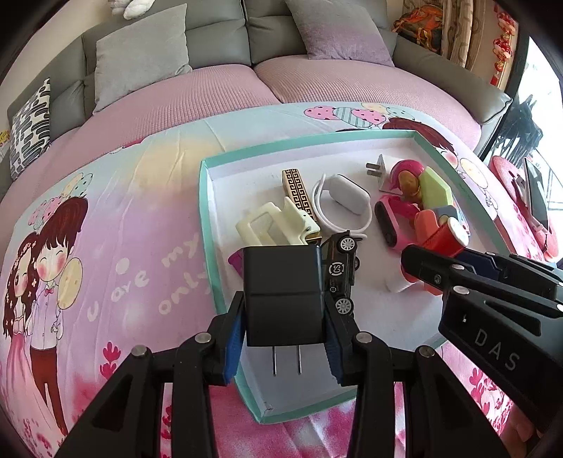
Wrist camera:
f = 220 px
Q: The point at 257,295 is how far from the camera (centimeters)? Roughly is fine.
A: Depth: 10 cm.
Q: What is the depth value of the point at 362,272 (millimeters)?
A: It's 167 mm away.
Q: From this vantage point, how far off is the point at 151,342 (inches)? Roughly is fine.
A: 6 in.
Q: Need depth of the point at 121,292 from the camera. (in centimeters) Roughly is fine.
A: That's 16 cm.
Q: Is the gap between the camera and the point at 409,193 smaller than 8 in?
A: yes
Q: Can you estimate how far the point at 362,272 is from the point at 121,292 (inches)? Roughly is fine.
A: Approximately 9 in.
